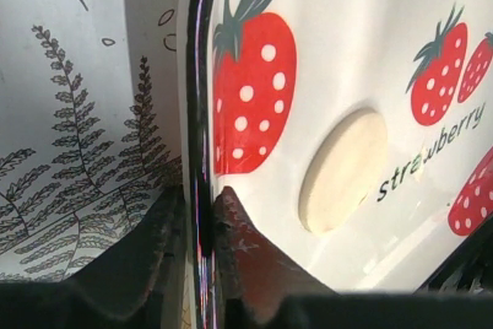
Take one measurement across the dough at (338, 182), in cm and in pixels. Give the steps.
Physical size ≈ 5.3 cm
Edges: (310, 231), (378, 115)
Apparent size = √((378 − 310)² + (231 − 115)²) = 134 px
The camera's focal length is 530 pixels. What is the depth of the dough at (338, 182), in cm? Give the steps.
Depth = focal length × physical size ÷ apparent size = 530 × 5.3 ÷ 134 = 21.0 cm
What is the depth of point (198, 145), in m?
0.127
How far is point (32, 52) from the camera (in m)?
0.103
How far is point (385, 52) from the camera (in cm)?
19.3
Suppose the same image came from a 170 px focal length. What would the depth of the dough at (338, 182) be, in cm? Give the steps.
Depth = focal length × physical size ÷ apparent size = 170 × 5.3 ÷ 134 = 6.7 cm
